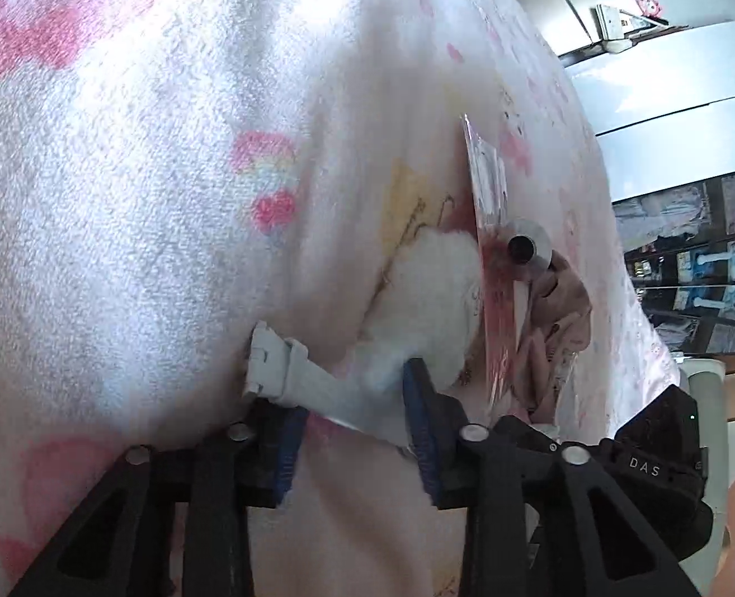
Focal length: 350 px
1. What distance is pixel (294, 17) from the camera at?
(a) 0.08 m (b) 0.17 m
a
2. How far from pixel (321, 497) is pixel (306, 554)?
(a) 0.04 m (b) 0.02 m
b
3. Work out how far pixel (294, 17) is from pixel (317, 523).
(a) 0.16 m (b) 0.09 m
a
